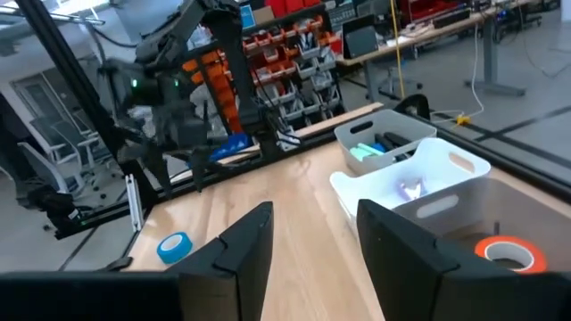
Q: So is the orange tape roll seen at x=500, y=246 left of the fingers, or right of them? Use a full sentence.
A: To center on the orange tape roll seen at x=500, y=246, the arm must translate right.
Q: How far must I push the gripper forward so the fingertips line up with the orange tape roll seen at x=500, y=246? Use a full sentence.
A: The along-axis distance from the fingertips to the orange tape roll seen at x=500, y=246 works out to 6.8 in.
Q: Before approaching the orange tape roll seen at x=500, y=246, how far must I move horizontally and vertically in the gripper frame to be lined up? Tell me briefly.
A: Shift 9.1 in right and 5.8 in down.
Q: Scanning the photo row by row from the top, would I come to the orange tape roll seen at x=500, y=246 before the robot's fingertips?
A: No.
